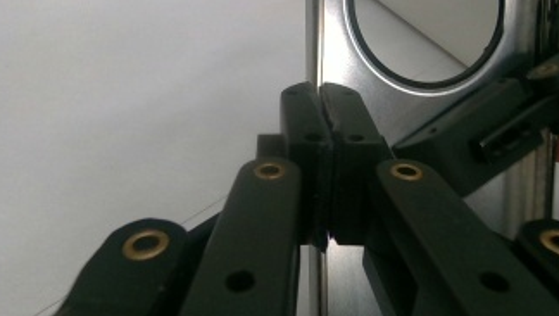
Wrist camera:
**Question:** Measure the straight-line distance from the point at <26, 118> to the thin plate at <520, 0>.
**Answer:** 25.1cm

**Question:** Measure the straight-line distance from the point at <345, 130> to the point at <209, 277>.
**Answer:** 4.9cm

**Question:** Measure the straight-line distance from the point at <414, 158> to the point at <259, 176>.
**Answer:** 4.9cm

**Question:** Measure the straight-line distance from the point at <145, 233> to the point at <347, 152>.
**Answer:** 4.4cm

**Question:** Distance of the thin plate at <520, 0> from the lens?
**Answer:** 10.7cm

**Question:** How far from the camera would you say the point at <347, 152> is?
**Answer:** 8.2cm

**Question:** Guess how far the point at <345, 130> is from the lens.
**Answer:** 8.8cm

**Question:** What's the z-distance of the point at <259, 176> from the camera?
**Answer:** 7.7cm

